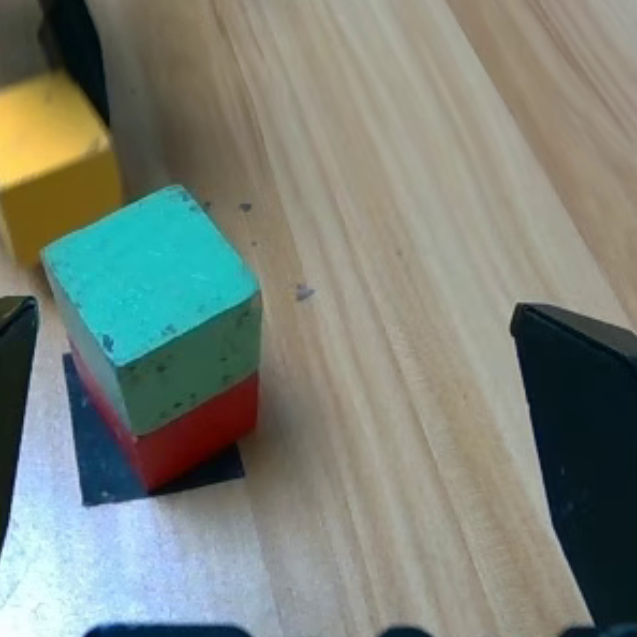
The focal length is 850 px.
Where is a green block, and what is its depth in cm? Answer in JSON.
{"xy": [157, 299], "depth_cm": 20.2}
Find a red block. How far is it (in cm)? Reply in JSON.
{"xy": [161, 455], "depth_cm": 23.6}
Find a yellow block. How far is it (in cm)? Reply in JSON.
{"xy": [37, 138], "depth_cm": 26.8}
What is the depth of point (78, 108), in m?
0.28
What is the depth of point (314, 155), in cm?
32.9
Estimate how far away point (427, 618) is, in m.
0.23
